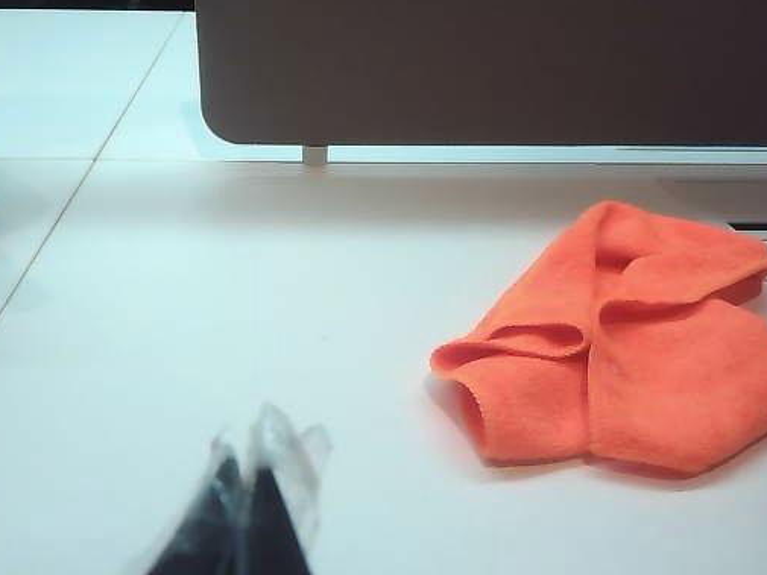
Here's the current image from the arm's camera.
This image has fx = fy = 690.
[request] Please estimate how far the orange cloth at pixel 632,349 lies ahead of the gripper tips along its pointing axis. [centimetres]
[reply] 22.7 cm
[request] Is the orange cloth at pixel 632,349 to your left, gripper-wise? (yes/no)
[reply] no
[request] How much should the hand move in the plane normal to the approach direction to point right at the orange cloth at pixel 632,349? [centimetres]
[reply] 18.0 cm right, then 16.6 cm down
